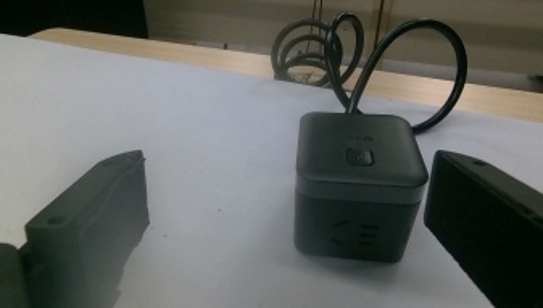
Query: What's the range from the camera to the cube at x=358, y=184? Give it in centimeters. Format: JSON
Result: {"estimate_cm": 15.9}
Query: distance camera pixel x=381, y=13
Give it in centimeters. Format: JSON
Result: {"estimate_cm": 129.8}
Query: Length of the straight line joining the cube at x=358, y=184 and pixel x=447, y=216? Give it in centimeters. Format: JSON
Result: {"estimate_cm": 6.7}
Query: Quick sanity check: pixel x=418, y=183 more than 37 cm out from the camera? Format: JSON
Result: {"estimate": false}
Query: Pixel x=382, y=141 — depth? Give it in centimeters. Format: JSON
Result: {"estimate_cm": 18.0}
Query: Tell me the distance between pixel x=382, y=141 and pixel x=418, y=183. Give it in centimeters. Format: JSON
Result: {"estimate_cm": 3.1}
